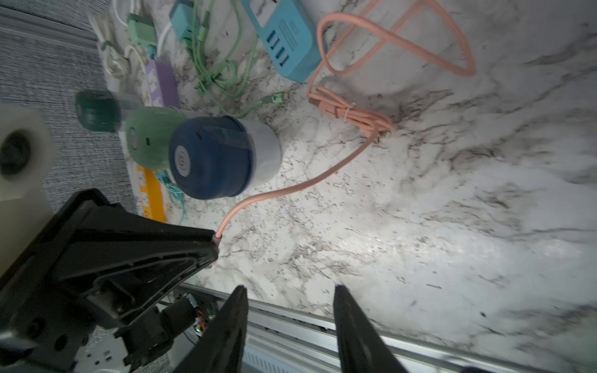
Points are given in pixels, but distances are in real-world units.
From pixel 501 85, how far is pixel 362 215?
14.6cm

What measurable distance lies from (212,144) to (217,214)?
8.81 inches

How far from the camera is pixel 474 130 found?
164mm

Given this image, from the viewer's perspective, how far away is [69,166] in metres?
0.62

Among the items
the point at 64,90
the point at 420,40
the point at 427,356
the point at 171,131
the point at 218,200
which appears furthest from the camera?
the point at 64,90

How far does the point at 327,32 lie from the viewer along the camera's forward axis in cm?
22.1

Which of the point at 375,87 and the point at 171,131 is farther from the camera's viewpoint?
the point at 171,131

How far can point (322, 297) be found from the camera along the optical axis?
0.28 metres

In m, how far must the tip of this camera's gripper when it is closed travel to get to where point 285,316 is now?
0.27

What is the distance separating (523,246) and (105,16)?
0.89m

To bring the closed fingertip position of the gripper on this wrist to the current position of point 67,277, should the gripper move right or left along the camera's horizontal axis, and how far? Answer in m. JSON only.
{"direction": "left", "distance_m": 0.122}

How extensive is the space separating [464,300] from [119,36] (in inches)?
32.61

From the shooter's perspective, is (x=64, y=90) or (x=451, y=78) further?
(x=64, y=90)

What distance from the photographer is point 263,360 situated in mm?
375

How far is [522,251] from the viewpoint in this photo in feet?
0.52

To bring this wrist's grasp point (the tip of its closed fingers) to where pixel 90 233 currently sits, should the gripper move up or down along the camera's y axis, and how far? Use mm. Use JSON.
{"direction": "up", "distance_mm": 18}

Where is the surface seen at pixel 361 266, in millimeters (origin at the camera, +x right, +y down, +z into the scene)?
(80, 91, 237)

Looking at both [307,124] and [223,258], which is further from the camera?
[223,258]

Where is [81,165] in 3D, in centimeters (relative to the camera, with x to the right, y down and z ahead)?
(-64.4, -4.5, 64.2)

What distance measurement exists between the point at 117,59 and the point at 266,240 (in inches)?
22.61

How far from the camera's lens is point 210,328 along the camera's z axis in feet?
0.23

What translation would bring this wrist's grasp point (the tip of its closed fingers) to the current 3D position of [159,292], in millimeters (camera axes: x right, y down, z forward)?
(-92, 21, 49)

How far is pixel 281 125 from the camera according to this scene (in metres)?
0.28

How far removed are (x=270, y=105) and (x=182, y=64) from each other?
232 mm

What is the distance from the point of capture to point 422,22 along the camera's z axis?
173 millimetres

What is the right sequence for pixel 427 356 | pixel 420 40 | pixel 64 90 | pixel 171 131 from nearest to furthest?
pixel 420 40 → pixel 427 356 → pixel 171 131 → pixel 64 90

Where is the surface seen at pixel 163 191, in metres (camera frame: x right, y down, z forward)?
(-0.318, 0.024, 0.522)
